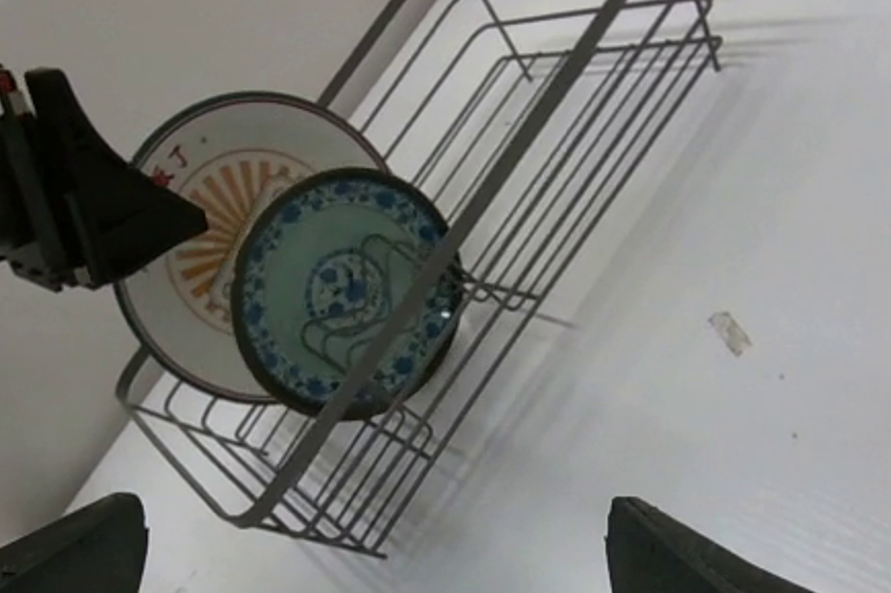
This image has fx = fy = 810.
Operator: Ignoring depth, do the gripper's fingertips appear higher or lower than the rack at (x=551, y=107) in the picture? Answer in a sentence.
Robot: The gripper's fingertips are lower in the picture.
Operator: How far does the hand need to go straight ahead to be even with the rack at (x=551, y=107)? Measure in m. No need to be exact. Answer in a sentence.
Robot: Along the tool axis, the rack at (x=551, y=107) sits beyond the tool tip by 0.28m.
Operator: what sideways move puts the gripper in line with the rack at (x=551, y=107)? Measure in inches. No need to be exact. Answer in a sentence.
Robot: The arm's lateral step to align the jaws with the rack at (x=551, y=107) is 3in to the right.
